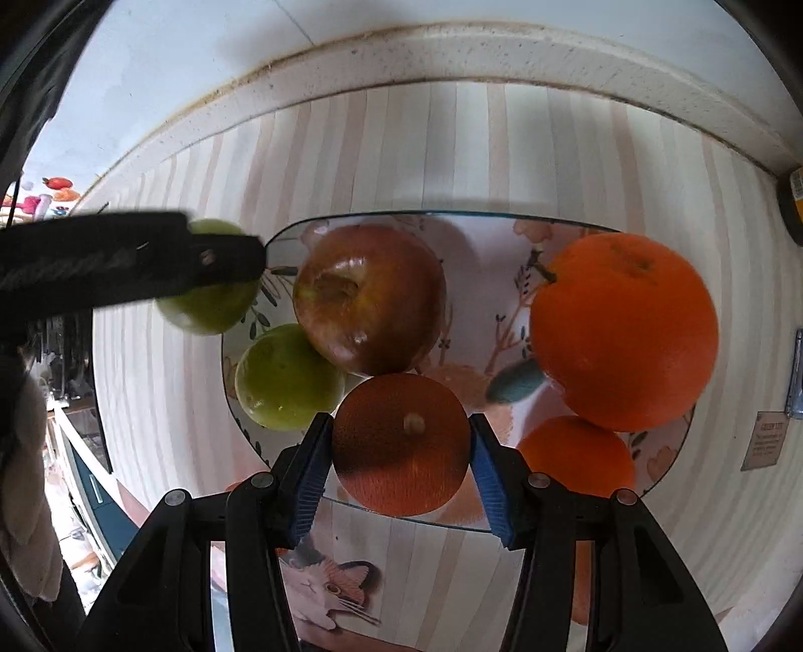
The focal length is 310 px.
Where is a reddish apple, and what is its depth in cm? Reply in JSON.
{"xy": [369, 295], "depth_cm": 10.0}
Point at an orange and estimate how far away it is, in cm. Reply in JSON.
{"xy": [623, 315], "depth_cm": 7.3}
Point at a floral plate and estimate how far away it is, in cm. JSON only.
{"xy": [481, 354], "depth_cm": 15.2}
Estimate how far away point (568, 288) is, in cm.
8.7
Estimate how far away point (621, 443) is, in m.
0.094
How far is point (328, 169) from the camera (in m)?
0.176
